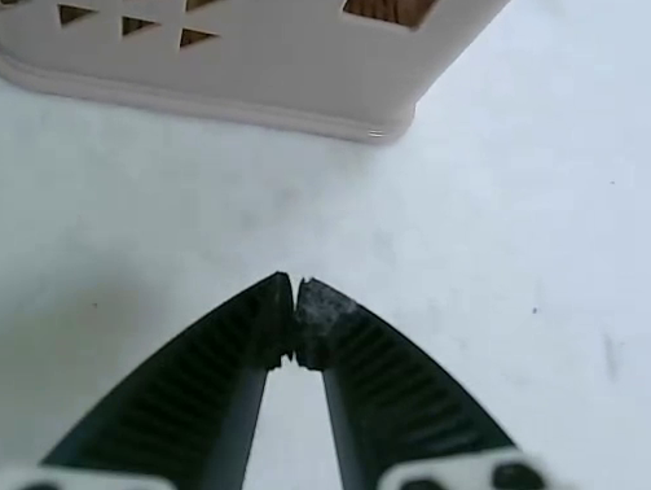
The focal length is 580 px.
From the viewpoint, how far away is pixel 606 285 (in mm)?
229

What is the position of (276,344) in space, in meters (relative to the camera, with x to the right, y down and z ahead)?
(-0.010, 0.020, 0.121)

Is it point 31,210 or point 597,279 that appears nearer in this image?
point 31,210

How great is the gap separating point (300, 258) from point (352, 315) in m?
0.078

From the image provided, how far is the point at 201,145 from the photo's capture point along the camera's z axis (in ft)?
0.658

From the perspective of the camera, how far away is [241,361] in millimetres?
108

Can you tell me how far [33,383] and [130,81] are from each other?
96mm

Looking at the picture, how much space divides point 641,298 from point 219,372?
19.3 centimetres

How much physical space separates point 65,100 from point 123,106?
0.018 m

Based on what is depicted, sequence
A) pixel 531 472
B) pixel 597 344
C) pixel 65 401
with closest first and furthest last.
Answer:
pixel 531 472
pixel 65 401
pixel 597 344

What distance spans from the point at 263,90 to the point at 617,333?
0.160 meters

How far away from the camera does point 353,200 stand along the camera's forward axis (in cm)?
21.0

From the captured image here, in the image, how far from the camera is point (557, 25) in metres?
0.288

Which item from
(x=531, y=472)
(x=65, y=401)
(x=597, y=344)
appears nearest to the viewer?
(x=531, y=472)

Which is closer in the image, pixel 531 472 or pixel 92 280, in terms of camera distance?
pixel 531 472

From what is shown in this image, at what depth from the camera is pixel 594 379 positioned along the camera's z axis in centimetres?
21.0

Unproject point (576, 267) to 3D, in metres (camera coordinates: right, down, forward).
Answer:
(0.099, 0.009, 0.229)

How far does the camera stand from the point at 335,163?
21.4cm

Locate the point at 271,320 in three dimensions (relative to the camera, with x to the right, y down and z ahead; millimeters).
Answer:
(-11, 16, 120)

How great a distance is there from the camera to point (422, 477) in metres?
0.079

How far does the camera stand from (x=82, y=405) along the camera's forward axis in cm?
16.0

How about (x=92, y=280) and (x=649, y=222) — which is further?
(x=649, y=222)
